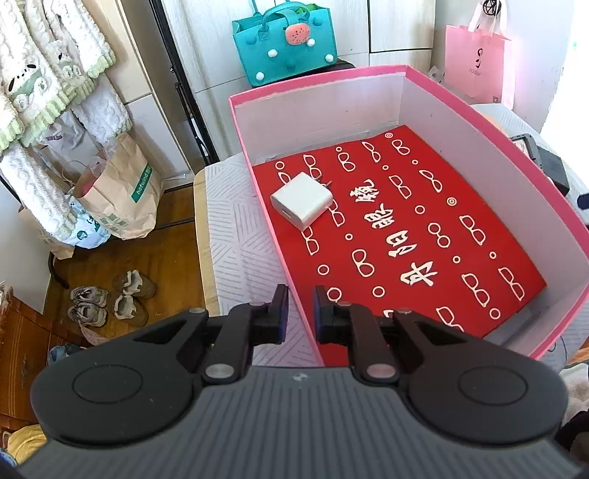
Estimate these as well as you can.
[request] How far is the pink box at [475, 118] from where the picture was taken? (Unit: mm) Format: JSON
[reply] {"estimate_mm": 199}
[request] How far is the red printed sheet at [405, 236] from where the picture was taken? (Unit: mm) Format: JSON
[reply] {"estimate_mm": 233}
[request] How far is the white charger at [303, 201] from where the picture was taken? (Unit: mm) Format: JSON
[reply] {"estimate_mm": 249}
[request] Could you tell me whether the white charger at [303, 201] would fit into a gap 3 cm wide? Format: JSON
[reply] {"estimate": false}
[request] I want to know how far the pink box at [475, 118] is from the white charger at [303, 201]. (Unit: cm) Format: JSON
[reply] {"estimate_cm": 18.3}
